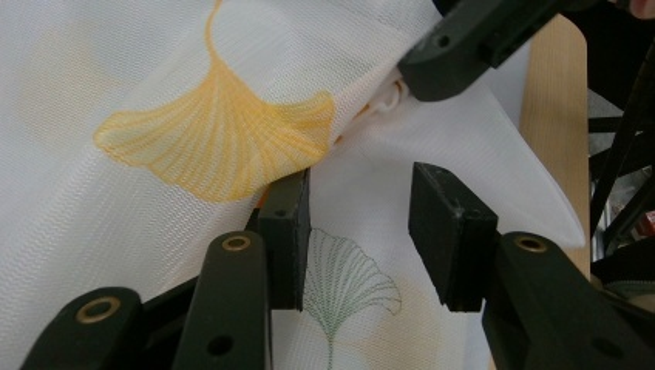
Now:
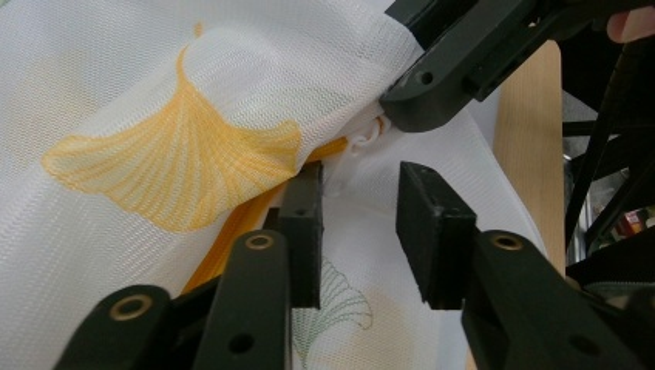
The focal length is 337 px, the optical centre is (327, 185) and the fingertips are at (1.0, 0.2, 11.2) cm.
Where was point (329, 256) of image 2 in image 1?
[357, 240]
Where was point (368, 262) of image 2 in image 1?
[397, 248]
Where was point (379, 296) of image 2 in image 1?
[408, 283]
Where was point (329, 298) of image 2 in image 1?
[359, 281]
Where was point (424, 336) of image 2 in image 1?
[452, 325]
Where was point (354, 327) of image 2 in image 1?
[383, 312]
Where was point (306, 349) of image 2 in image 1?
[334, 330]
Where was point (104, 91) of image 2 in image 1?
[133, 64]
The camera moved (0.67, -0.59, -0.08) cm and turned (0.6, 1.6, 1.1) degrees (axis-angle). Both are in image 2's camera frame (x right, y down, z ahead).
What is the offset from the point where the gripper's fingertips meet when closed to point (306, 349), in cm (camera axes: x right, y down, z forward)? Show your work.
Match in image 1: (334, 330)
Lens distortion: small
With the camera's turn undone = (334, 330) rotated by (-0.6, -1.6, -1.1) degrees = (327, 334)
Parallax in x = 327 - 306 = 21 px
Pixels from centre = 327 - 327 = 0 px
Depth = (focal length * move right - pixels from centre * move ahead) / parallax = (337 * 0.67 - 0 * (-0.08)) / 21 = (225.79 - 0) / 21 = 225.79 / 21 = 10.8 cm
Right of the camera = (x - centre x) * depth / focal length = (306 - 327) * 10.8 / 337 = -0.7 cm
Down from the camera = (y - centre y) * depth / focal length = (349 - 185) * 10.8 / 337 = 5.3 cm
Offset = (right, down, depth) - fingertips = (-0.7, 5.3, 10.8) - (1.0, 0.2, 11.2) = (-1.7, 5.1, -0.4) cm
Between the fingers? no
